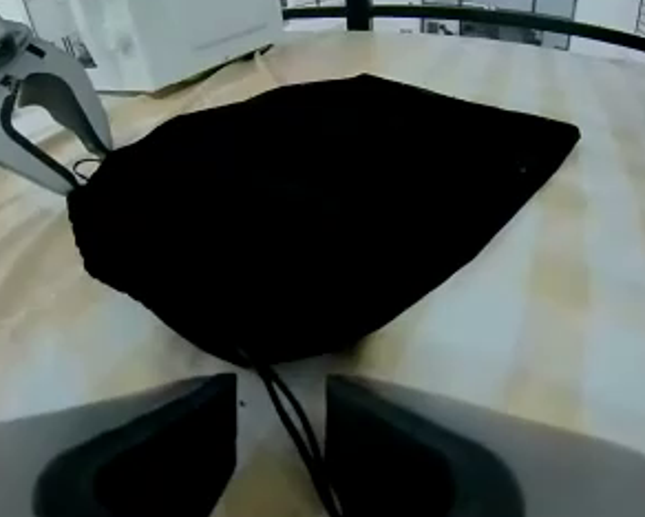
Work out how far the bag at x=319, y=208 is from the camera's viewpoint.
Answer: 0.175 meters
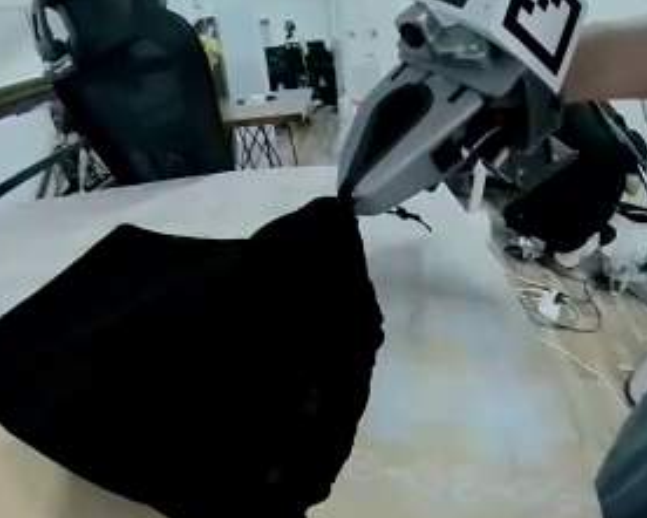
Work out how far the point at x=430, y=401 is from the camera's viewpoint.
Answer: 0.187 meters
